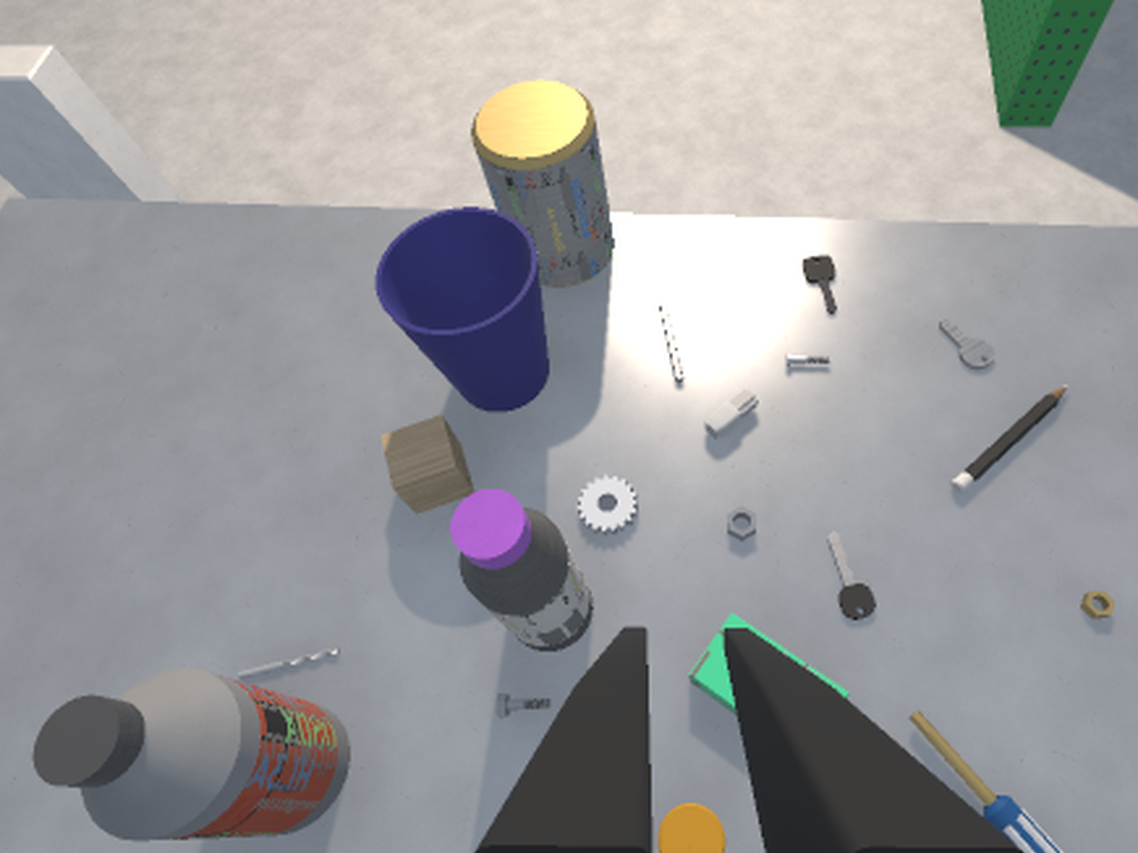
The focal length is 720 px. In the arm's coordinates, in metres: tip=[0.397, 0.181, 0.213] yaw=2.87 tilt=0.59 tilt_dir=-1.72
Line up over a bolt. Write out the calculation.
Bolt: at (508, 705)
Where the gripper would land: (696, 736)
Offset right in the image ≈ -0.097 m
Offset up in the image ≈ 0.014 m
Image right, in the arm's axes = (cos(yaw), sin(yaw)) = (cos(2.87), sin(2.87)) = (-0.963, 0.268)
Image up, in the arm's axes = (-sin(yaw), cos(yaw)) = (-0.268, -0.963)
Move = offset right × image right + offset up × image up = -0.097 × (-0.963, 0.268) + 0.014 × (-0.268, -0.963) = (0.090, -0.039) m
Target = tip + move = (0.397, 0.181) + (0.090, -0.039) = (0.487, 0.142) m
Length of the move = √(0.090² + (-0.039)²) = 0.098 m
Lined up already (within 0.02 m)? 0.098 ≥ 0.02, so no
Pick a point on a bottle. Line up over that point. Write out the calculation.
Bottle: at (521, 571)
Where the gripper would land: (696, 736)
Offset right in the image ≈ -0.070 m
Offset up in the image ≈ 0.054 m
Image right, in the arm's axes = (cos(yaw), sin(yaw)) = (cos(2.87), sin(2.87)) = (-0.963, 0.268)
Image up, in the arm's axes = (-sin(yaw), cos(yaw)) = (-0.268, -0.963)
Move = offset right × image right + offset up × image up = -0.070 × (-0.963, 0.268) + 0.054 × (-0.268, -0.963) = (0.053, -0.071) m
Target = tip + move = (0.397, 0.181) + (0.053, -0.071) = (0.450, 0.110) m
Length of the move = √(0.053² + (-0.071)²) = 0.089 m
Lined up already (within 0.02 m)? 0.089 ≥ 0.02, so no
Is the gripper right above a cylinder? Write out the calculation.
Cylinder: at (691, 841)
Where the gripper would land: (696, 736)
Offset right in the image ≈ -0.002 m
Offset up in the image ≈ -0.047 m
Image right, in the arm's axes = (cos(yaw), sin(yaw)) = (cos(2.87), sin(2.87)) = (-0.963, 0.268)
Image up, in the arm's axes = (-sin(yaw), cos(yaw)) = (-0.268, -0.963)
Move = offset right × image right + offset up × image up = -0.002 × (-0.963, 0.268) + (-0.047) × (-0.268, -0.963) = (0.015, 0.045) m
Target = tip + move = (0.397, 0.181) + (0.015, 0.045) = (0.412, 0.226) m
Length of the move = √(0.015² + 0.045²) = 0.047 m
Lined up (within 0.02 m)? 0.047 ≥ 0.02, so no
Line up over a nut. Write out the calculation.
Nut: at (741, 514)
Where the gripper would land: (696, 736)
Offset right in the image ≈ 0.029 m
Offset up in the image ≈ 0.120 m
Image right, in the arm's axes = (cos(yaw), sin(yaw)) = (cos(2.87), sin(2.87)) = (-0.963, 0.268)
Image up, in the arm's axes = (-sin(yaw), cos(yaw)) = (-0.268, -0.963)
Move = offset right × image right + offset up × image up = 0.029 × (-0.963, 0.268) + 0.120 × (-0.268, -0.963) = (-0.060, -0.108) m
Target = tip + move = (0.397, 0.181) + (-0.060, -0.108) = (0.337, 0.073) m
Length of the move = √((-0.060)² + (-0.108)²) = 0.124 m
Lined up already (within 0.02 m)? 0.124 ≥ 0.02, so no
